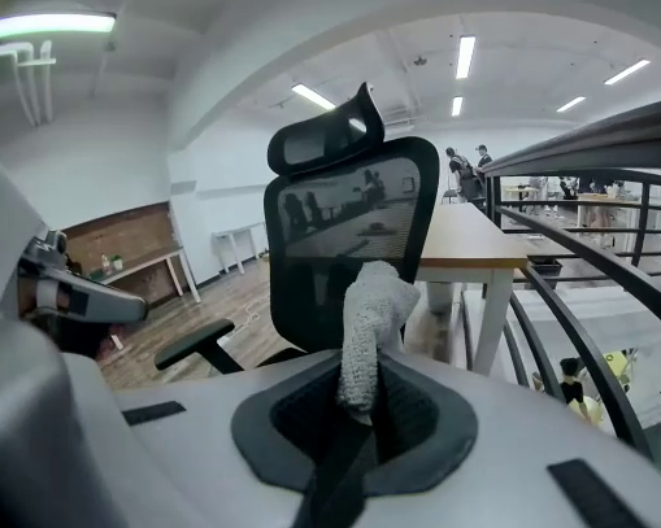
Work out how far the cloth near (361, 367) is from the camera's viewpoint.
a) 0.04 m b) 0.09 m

b)

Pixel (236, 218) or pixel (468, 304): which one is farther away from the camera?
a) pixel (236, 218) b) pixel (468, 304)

a)

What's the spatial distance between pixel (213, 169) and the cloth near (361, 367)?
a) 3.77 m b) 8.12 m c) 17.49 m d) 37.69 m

a)

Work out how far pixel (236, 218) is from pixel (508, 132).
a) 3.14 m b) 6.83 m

b)

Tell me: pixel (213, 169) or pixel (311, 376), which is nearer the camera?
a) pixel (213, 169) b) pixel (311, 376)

b)

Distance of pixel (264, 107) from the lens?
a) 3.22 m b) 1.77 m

a)

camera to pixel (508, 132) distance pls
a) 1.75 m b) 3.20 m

b)

